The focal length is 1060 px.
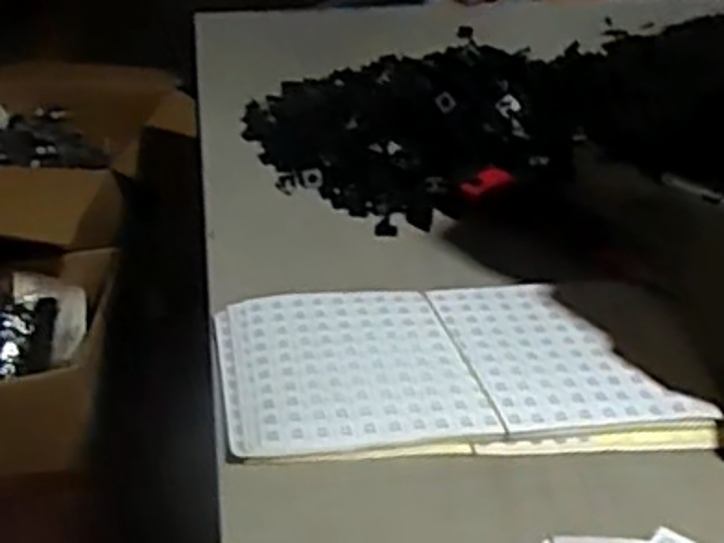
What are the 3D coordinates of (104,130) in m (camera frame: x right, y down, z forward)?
(-0.319, -0.175, 1.289)

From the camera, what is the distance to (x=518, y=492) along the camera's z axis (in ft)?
1.61

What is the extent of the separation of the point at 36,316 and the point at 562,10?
57.6 cm

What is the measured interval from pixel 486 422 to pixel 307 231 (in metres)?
0.22

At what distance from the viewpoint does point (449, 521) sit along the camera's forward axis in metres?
0.47

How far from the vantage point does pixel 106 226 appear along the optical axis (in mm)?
1097

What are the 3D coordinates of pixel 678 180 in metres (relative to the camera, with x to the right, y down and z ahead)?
(0.216, -0.063, 0.746)

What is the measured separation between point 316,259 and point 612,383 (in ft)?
0.65

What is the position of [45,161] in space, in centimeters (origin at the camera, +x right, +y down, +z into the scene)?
(-35.3, -12.3, 115.8)

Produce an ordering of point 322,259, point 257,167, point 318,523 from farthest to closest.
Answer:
point 257,167 → point 322,259 → point 318,523

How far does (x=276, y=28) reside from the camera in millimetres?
988

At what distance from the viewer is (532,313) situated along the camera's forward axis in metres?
0.59

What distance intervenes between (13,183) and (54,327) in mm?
188

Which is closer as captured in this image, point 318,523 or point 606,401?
point 318,523

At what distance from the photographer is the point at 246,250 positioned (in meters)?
0.66

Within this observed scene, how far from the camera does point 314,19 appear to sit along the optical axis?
97.9 cm

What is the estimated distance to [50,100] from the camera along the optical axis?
51.03 inches

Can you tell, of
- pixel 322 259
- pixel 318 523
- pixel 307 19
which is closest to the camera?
pixel 318 523

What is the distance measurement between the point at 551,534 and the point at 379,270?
21.9cm

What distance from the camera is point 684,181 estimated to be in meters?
0.74

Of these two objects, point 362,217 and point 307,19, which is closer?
point 362,217

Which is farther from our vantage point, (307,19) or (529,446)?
(307,19)
